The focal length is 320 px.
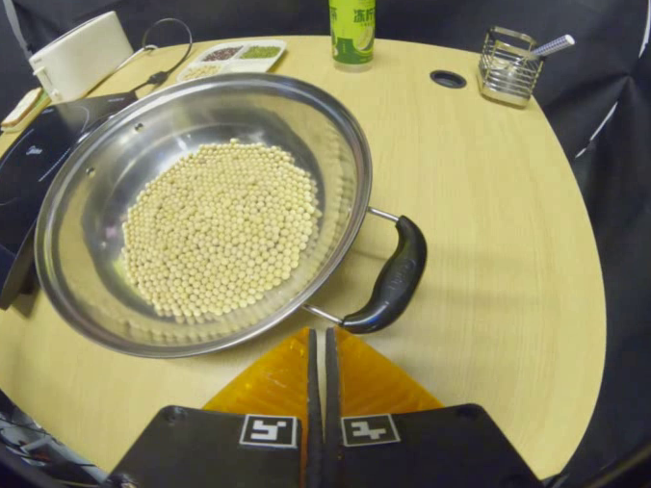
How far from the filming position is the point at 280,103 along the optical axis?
0.763 feet

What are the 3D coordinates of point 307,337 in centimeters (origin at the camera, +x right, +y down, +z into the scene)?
(-0.8, 5.0, 14.0)

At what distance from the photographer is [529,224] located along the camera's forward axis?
0.244 metres

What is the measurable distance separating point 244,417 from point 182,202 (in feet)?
0.722

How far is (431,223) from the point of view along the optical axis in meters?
0.252

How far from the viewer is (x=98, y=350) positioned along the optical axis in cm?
19.9

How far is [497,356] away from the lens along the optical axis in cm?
19.1

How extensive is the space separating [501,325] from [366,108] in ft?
1.000

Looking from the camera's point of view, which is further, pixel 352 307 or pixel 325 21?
pixel 325 21

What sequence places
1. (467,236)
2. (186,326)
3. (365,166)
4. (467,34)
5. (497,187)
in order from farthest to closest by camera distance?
(467,34), (497,187), (467,236), (186,326), (365,166)

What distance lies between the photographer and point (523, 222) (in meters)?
0.246

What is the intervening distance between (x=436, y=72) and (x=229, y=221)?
399 millimetres

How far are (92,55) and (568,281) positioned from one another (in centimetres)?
85.9

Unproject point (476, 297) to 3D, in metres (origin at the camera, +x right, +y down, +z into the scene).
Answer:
(0.115, 0.049, 0.216)

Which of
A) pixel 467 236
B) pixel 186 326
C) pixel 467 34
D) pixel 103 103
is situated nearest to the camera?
pixel 186 326

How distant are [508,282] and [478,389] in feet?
0.326

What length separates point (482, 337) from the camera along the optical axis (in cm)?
20.0

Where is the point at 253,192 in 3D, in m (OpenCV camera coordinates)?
(-0.060, -0.048, 0.249)

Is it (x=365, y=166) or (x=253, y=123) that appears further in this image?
(x=253, y=123)

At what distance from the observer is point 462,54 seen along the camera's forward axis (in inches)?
16.94

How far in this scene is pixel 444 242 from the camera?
243mm

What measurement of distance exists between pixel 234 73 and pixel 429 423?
0.304 meters

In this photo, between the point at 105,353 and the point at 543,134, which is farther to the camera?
the point at 543,134
